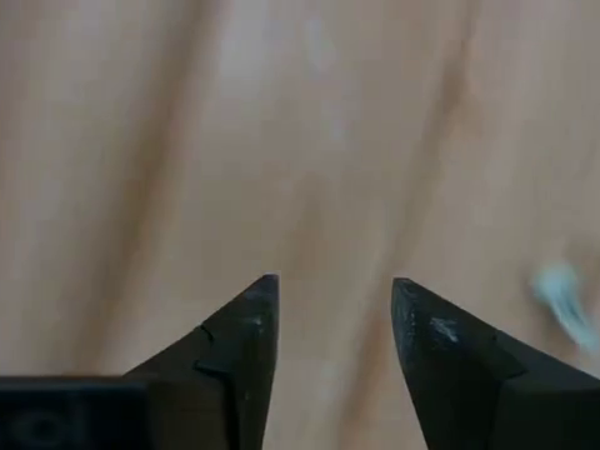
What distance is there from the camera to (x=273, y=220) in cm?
15.7

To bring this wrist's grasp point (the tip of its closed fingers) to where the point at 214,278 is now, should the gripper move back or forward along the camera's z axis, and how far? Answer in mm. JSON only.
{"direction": "forward", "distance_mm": 43}

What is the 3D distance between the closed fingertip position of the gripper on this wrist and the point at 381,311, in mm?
71

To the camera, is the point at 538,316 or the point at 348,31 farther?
the point at 538,316

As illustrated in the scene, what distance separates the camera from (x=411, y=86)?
17.0 centimetres

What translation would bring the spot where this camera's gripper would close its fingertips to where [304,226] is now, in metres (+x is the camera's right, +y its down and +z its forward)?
(-0.010, -0.019, 0.052)

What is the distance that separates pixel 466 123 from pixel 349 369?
0.119 meters

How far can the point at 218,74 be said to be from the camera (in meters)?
0.147

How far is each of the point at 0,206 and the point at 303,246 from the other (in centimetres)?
10.4

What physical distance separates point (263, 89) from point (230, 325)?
0.103 m

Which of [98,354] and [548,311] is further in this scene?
[548,311]

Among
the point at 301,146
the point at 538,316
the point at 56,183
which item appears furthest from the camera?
the point at 538,316

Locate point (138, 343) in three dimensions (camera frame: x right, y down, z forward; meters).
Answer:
(-0.059, 0.043, 0.146)

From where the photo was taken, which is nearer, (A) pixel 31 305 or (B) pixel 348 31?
(A) pixel 31 305

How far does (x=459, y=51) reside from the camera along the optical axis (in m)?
0.175

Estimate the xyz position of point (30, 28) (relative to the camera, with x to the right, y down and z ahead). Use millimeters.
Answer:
(-86, -63, 130)

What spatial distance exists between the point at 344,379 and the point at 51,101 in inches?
5.94

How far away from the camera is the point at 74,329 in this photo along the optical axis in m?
0.140

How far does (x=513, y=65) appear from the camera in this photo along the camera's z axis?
0.602 feet

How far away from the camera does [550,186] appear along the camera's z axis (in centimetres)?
19.5

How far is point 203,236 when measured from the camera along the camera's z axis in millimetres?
150

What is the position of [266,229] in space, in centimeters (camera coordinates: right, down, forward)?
(-1.3, 0.2, 15.7)

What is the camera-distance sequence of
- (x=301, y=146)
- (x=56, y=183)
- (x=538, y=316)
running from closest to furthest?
(x=56, y=183) < (x=301, y=146) < (x=538, y=316)

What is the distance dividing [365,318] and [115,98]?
0.127 meters

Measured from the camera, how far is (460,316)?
0.080m

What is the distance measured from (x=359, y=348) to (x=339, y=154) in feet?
0.268

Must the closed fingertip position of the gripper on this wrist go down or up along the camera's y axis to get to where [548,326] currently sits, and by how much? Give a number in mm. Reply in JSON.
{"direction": "down", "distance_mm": 31}
